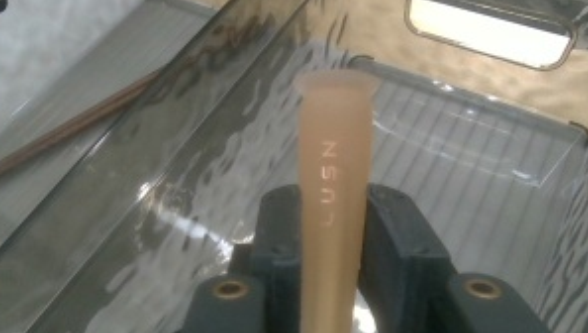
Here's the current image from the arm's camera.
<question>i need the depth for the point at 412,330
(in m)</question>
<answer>0.072 m</answer>
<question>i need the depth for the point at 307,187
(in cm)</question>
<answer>8.3 cm</answer>
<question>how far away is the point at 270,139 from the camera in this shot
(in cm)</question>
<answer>23.4 cm</answer>
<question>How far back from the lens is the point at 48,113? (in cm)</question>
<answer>29.6 cm</answer>
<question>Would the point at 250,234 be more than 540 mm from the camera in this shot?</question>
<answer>No</answer>
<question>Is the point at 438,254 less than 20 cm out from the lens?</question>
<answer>Yes</answer>
